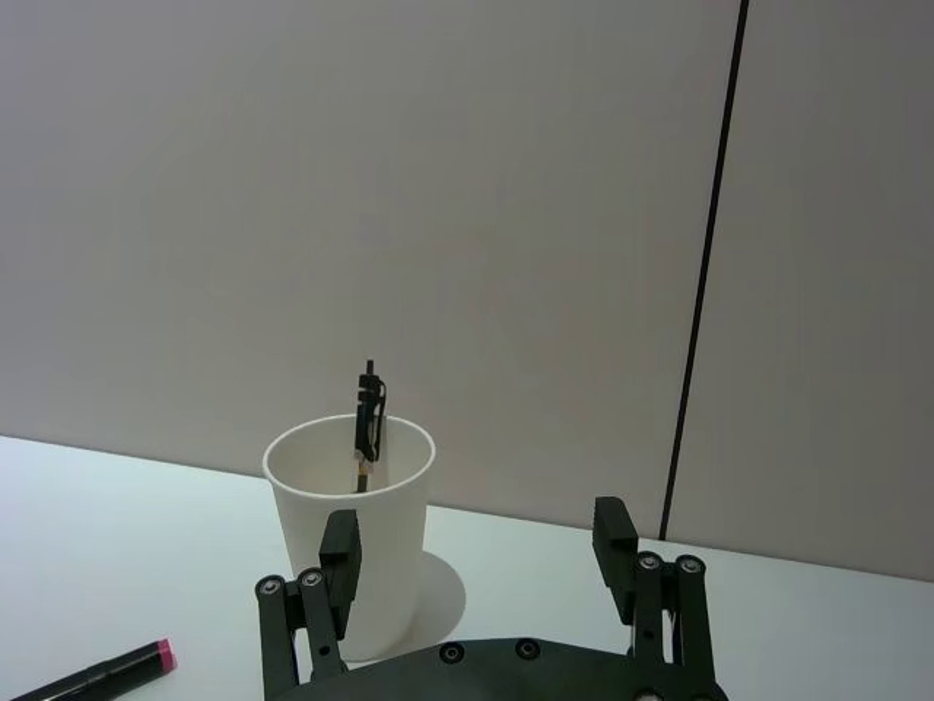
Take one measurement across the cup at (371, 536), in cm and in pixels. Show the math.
Physical span ≈ 12.7 cm
Opposite edges: (336, 416), (401, 636)
Apparent span = √((401 - 336)² + (636 - 416)²) = 229 px
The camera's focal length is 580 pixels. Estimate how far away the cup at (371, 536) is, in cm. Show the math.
Distance = focal length · physical span / apparent span = 580 · 12.7 / 229 = 32.2 cm
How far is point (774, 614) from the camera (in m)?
0.334
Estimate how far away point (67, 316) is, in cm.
46.7
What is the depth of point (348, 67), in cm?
34.4
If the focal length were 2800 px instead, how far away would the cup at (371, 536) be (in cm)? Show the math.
Distance = focal length · physical span / apparent span = 2800 · 12.7 / 229 = 155.3 cm
